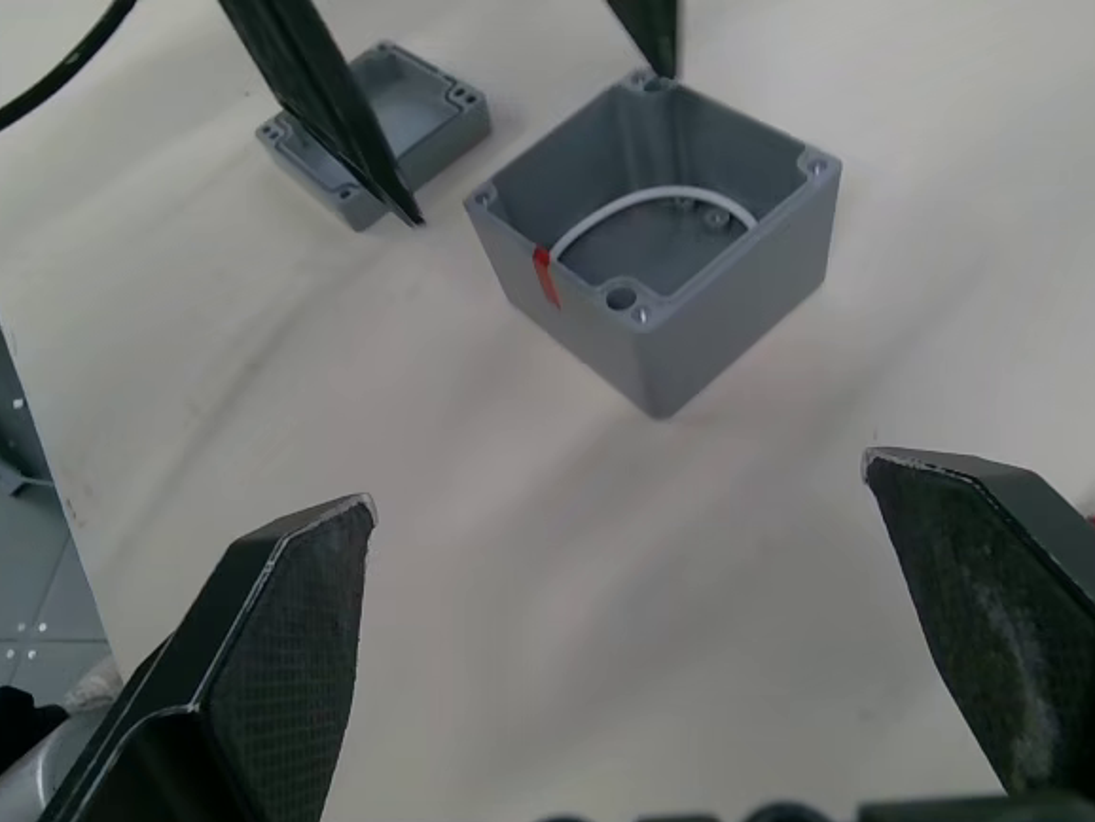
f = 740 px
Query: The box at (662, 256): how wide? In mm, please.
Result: 82 millimetres
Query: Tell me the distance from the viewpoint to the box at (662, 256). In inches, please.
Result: 9.1 inches
